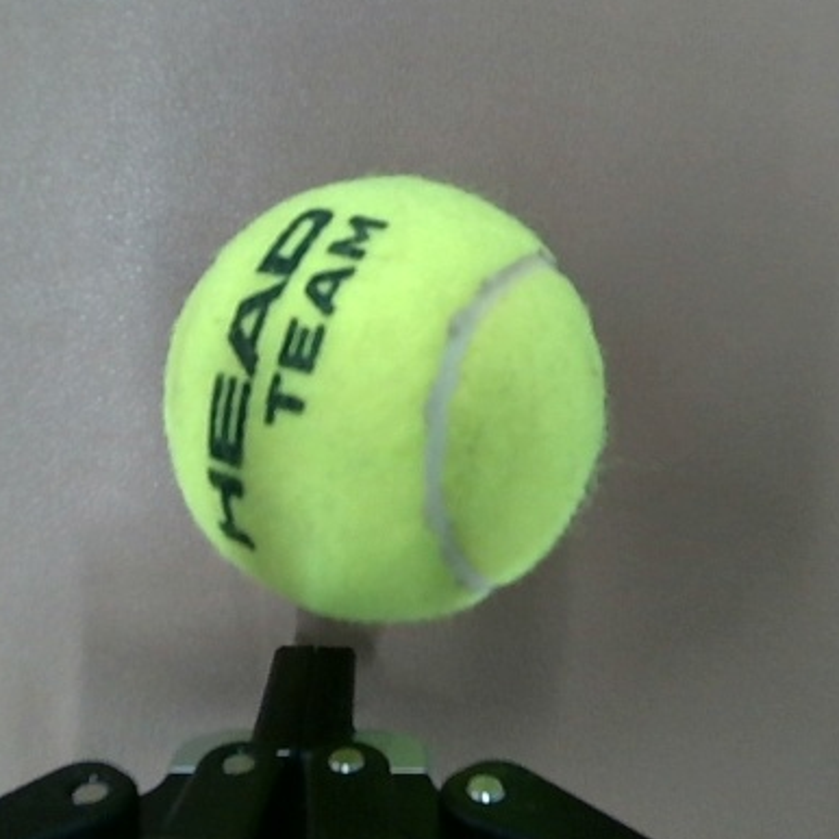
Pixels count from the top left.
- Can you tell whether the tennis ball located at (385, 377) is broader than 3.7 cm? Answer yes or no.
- Yes
